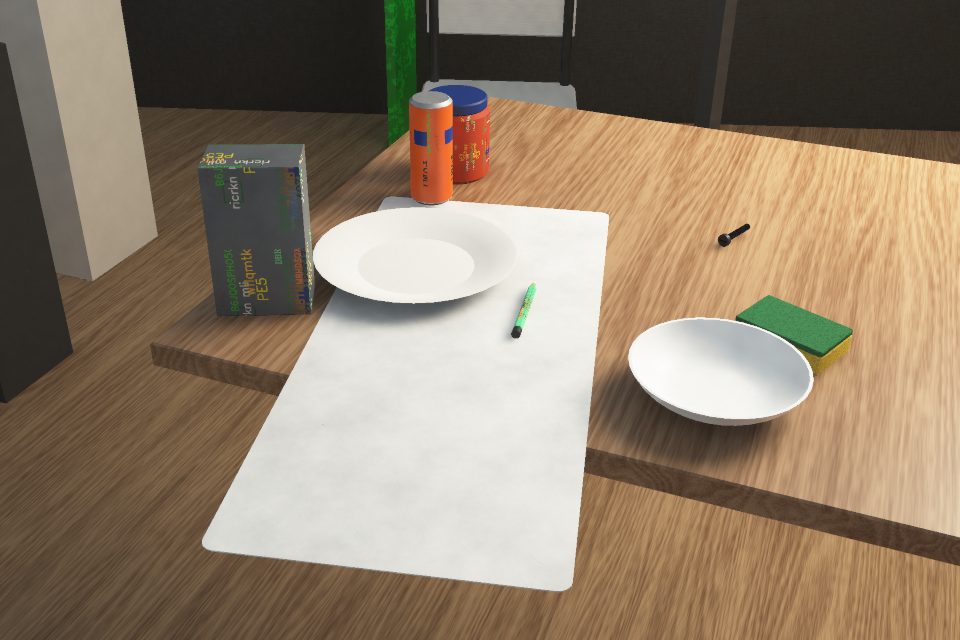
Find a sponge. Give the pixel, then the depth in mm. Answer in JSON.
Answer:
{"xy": [800, 330], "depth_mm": 1052}

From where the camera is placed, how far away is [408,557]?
0.811m

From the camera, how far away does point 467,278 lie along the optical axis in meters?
1.177

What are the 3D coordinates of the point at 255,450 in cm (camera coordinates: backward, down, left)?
(-91.9, 11.3, 19.4)

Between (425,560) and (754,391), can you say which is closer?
(425,560)

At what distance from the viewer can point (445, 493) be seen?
2.870 ft

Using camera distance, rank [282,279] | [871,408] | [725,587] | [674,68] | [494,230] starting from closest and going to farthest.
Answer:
[871,408] < [282,279] < [494,230] < [725,587] < [674,68]

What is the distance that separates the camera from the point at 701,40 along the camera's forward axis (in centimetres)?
395.2

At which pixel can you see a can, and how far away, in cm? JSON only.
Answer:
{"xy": [431, 147], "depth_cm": 130.2}

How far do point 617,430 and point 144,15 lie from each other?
356.5 centimetres

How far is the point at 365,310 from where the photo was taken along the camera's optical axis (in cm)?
112.3

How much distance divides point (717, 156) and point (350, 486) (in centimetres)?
84.7

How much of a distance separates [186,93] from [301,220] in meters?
3.329

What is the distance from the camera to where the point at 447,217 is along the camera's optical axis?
4.193 ft

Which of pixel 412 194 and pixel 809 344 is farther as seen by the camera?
pixel 412 194

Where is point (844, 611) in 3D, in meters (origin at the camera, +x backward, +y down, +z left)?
(-1.976, 0.542, -0.677)

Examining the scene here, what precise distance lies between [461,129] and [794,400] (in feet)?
1.955

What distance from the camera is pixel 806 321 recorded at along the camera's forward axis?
1.067 metres

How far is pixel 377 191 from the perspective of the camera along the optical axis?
1.383 meters
